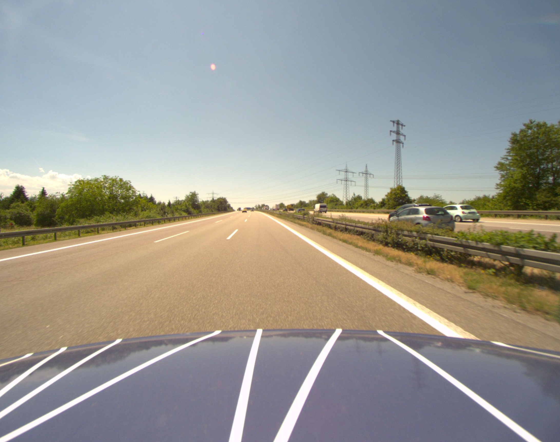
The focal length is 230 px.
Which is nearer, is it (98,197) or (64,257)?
(64,257)

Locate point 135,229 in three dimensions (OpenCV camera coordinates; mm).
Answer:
(-14341, 806, 22023)

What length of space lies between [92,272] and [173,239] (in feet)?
24.7

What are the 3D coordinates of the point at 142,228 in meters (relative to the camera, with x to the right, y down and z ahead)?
(-14.30, 0.77, 23.04)

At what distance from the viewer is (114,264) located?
7307 mm

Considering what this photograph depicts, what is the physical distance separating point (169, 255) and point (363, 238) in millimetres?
8269

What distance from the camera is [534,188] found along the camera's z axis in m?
24.7

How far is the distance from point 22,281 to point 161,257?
11.9 feet

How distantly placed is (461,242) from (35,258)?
14366 millimetres

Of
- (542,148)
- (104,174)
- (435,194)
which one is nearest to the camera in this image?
(542,148)

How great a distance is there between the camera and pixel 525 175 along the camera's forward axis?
80.7 ft

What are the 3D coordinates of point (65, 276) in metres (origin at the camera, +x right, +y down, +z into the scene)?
(-5.98, 1.53, 6.05)

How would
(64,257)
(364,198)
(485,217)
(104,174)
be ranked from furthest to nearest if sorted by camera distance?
(364,198) > (104,174) > (485,217) > (64,257)

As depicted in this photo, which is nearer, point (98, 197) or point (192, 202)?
point (98, 197)

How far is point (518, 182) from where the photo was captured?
2538 cm

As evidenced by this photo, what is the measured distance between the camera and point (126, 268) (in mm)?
6748

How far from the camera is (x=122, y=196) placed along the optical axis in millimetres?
52761

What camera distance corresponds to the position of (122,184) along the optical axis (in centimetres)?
5129

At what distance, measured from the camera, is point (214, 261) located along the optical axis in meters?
7.61

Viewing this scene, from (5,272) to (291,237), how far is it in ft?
36.5

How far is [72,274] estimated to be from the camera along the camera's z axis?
6.16 meters

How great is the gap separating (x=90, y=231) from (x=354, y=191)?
210 ft

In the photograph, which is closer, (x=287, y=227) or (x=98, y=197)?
(x=287, y=227)
